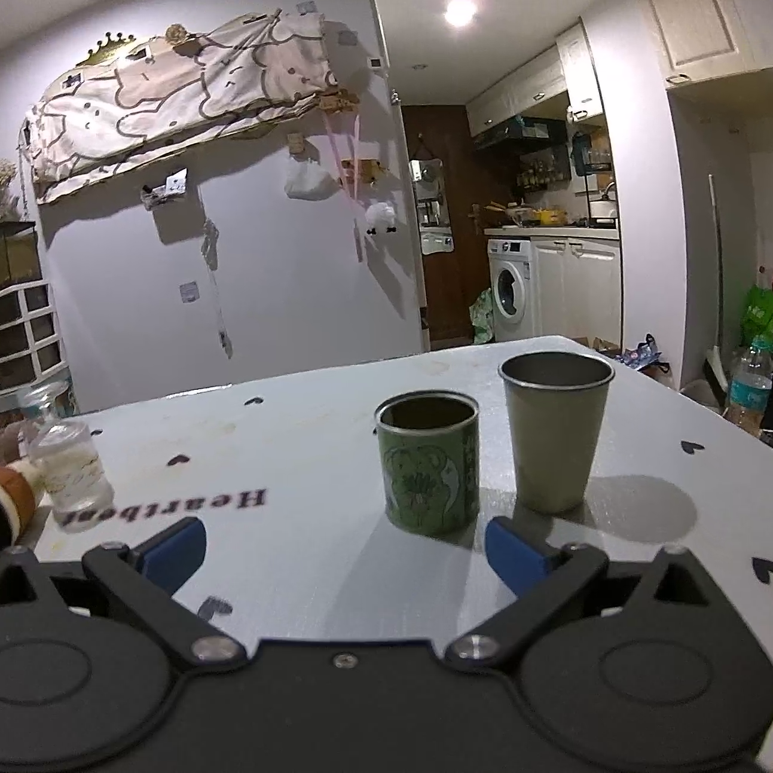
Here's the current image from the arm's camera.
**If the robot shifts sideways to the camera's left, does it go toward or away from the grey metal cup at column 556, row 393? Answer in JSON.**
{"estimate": "away from"}

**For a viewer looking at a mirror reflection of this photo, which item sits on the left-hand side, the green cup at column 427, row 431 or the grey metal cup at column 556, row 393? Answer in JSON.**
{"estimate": "the grey metal cup"}

